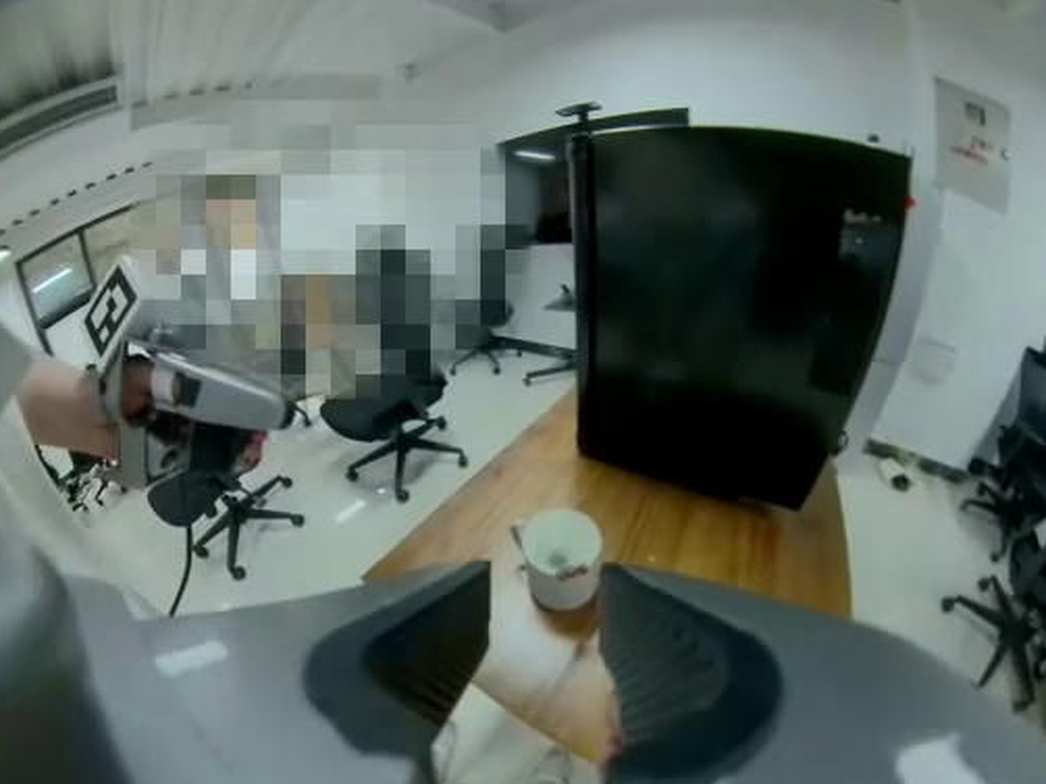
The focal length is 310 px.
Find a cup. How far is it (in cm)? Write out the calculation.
Pixel: (560, 545)
Edges: (527, 570), (602, 545)
Size in pixels = √((602 − 527)² + (570 − 545)²) = 79 px
Actual size ≈ 7.9 cm
Depth = focal length × actual size / size in pixels = 310 × 7.9 / 79 = 31.0 cm
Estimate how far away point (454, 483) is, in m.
1.52
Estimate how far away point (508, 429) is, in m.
1.88
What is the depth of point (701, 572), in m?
0.35
